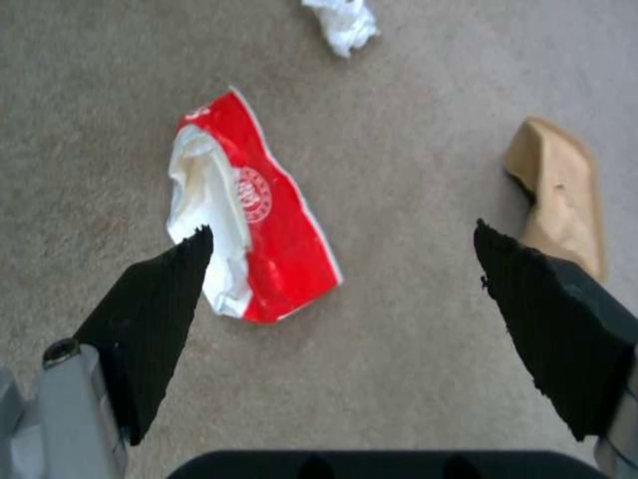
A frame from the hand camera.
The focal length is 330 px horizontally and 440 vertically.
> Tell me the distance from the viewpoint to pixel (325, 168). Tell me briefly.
Pixel (325, 168) lies at roughly 31.0 centimetres from the camera.
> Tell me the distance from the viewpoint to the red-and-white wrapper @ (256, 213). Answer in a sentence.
The red-and-white wrapper @ (256, 213) lies at roughly 25.0 centimetres from the camera.
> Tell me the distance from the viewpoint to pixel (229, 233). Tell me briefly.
Pixel (229, 233) lies at roughly 21.8 centimetres from the camera.
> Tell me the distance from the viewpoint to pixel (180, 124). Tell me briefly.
Pixel (180, 124) lies at roughly 25.6 centimetres from the camera.
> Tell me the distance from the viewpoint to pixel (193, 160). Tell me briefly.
Pixel (193, 160) lies at roughly 22.6 centimetres from the camera.
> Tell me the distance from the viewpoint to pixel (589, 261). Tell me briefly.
Pixel (589, 261) lies at roughly 30.0 centimetres from the camera.
